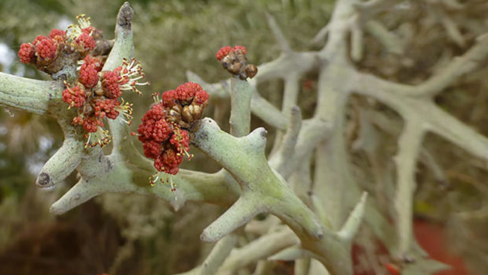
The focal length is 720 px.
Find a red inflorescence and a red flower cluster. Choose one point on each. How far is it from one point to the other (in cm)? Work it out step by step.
Red inflorescence: at (169, 127), depth ≈ 23.1 cm
Red flower cluster: at (89, 76), depth ≈ 22.6 cm
Gap across the image ≈ 3.0 cm
Depth gap = 23.1 - 22.6 = 0.5 cm
Straight-line distance = √(gap across the image² + depth gap²) = √(3.0² + 0.5²) = 3.0 cm
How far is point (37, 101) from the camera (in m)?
0.225
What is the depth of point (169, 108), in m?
0.235
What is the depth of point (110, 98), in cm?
23.1
